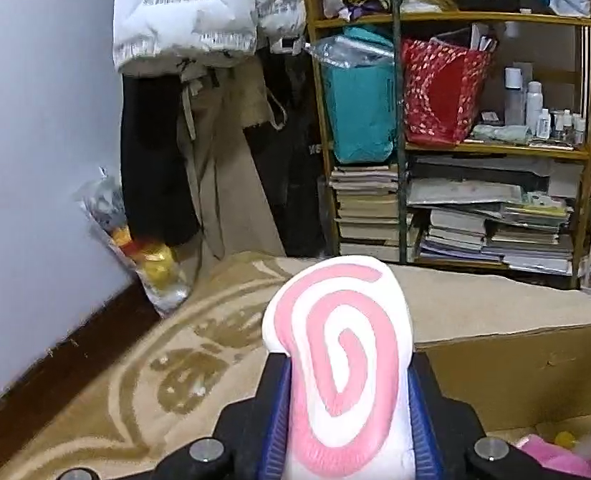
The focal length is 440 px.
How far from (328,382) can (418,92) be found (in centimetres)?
99.0

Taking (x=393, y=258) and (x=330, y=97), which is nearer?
(x=330, y=97)

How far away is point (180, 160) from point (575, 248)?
1.04m

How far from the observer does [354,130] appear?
3.434 ft

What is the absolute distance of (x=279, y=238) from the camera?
1218 millimetres

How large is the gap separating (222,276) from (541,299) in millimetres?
447

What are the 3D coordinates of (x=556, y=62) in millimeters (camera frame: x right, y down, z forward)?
(713, -507, 1003)

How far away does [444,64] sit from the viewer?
0.92 meters

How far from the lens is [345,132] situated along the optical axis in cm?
105.9

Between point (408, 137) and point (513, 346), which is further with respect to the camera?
point (408, 137)

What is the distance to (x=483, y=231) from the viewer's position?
42.88 inches

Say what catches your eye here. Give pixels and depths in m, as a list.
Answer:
- open cardboard box (555, 366): 0.264 m
- wooden shelf (533, 152): 0.926 m
- pink spiral (344, 373): 0.113 m

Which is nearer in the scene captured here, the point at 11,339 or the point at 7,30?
the point at 7,30

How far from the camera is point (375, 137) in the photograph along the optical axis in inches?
40.97

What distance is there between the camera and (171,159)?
1053mm

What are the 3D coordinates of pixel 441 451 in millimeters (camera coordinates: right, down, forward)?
(28, 42, 78)

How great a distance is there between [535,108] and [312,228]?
702 millimetres

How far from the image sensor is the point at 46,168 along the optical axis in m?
1.03
